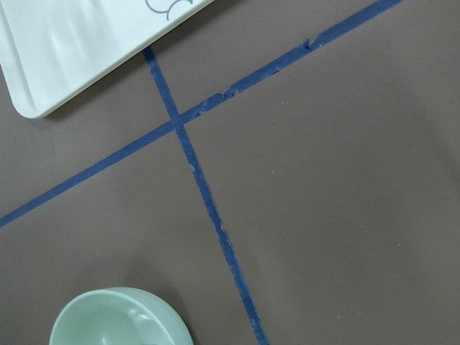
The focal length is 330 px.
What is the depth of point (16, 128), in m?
0.378
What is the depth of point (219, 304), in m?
0.290
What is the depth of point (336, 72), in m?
0.255
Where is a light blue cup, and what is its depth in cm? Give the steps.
Position in the image: (116, 315)
Edges: (58, 316), (179, 316)
Size in pixels = 179 - 58 = 121 px
Physical size ≈ 10.5 cm
Depth = focal length · physical size / size in pixels = 330 · 10.5 / 121 = 28.6 cm
